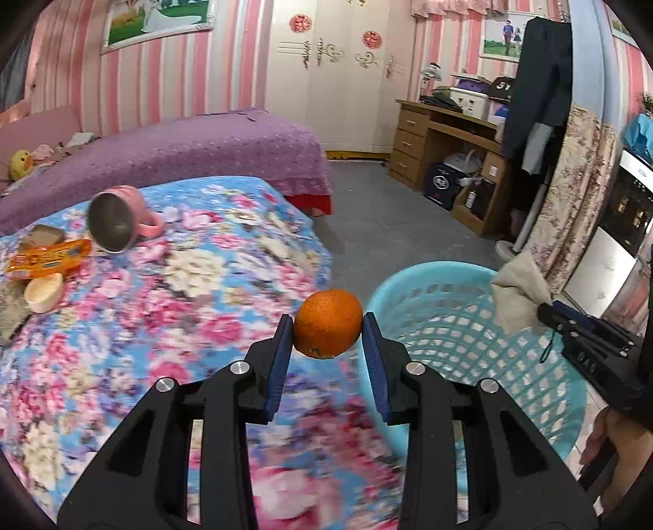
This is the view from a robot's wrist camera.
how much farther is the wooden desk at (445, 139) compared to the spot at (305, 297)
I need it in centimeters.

147 centimetres

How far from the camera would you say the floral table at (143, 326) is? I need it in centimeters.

16 centimetres

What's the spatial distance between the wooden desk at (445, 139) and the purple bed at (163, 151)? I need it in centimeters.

190 centimetres

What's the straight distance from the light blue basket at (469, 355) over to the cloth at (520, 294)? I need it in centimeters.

15 centimetres

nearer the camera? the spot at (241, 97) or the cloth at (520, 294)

the cloth at (520, 294)

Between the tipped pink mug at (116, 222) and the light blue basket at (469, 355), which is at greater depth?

the light blue basket

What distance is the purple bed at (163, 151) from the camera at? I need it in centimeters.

74 centimetres

